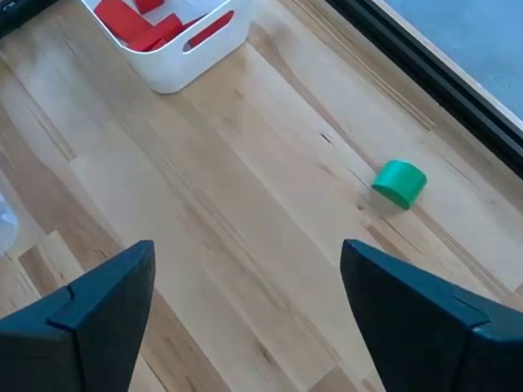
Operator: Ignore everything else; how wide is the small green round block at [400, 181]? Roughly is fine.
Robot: 36 mm
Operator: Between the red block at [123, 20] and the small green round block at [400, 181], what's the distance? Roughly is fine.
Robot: 306 mm
